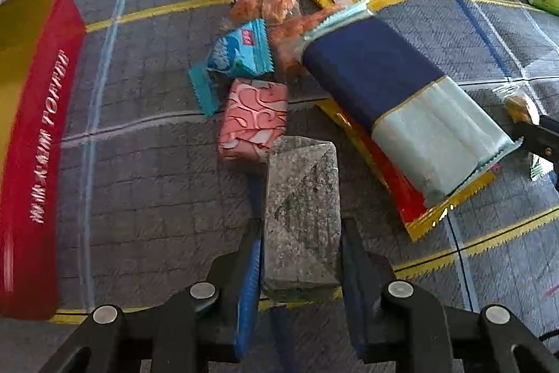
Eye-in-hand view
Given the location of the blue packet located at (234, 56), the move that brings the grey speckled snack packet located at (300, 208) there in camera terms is 36 millimeters left, 71 millimeters up and 56 millimeters forward.
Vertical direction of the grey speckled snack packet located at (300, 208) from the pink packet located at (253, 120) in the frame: down
